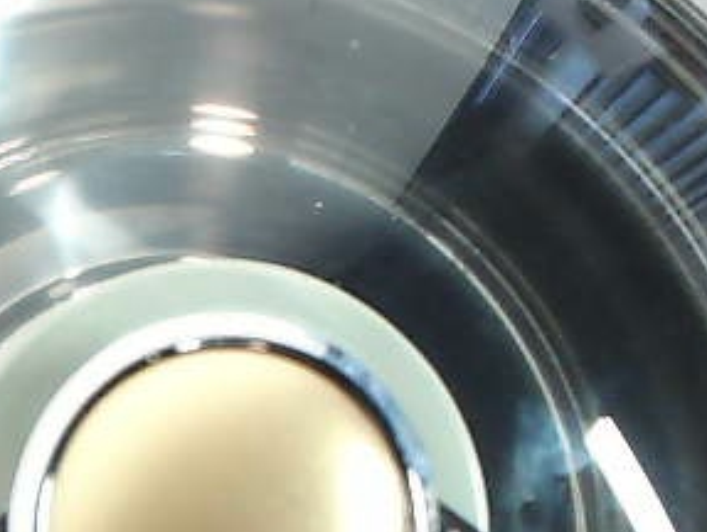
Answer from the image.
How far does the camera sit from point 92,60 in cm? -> 16.4 centimeters, roughly.
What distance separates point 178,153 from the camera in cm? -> The camera is 17.1 centimeters from point 178,153.
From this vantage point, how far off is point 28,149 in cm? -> The camera is 16.4 centimeters from point 28,149.
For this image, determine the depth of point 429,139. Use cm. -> It's 17.8 centimeters away.
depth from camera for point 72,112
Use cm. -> It's roughly 16.5 centimeters from the lens.
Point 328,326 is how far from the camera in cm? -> Its depth is about 12.8 centimeters.
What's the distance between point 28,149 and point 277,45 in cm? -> ~4.0 centimeters
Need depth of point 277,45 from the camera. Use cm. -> Depth: 17.0 centimeters.
